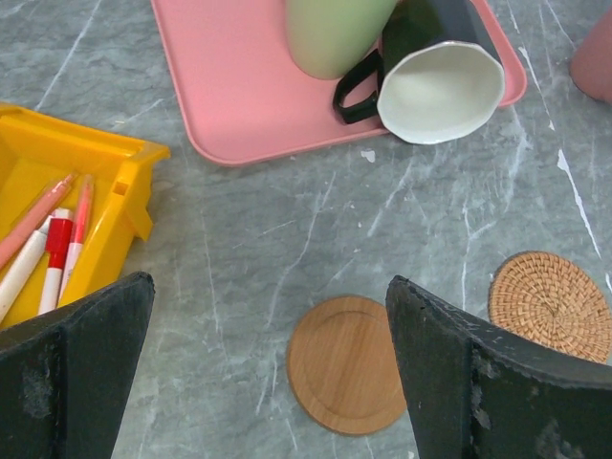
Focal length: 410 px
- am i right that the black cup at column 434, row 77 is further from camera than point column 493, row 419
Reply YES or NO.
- YES
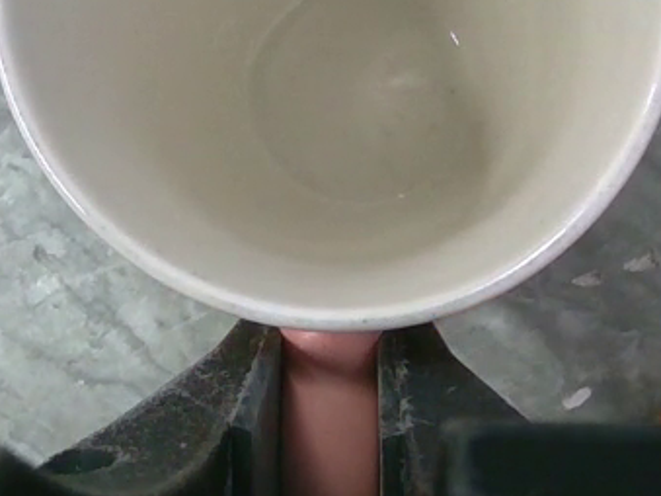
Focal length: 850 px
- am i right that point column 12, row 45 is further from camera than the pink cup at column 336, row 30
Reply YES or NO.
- NO
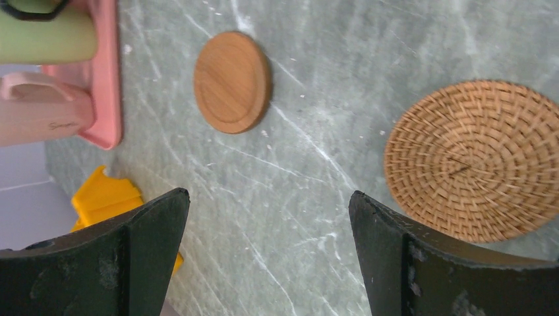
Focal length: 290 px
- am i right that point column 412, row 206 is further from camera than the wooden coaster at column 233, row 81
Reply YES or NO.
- NO
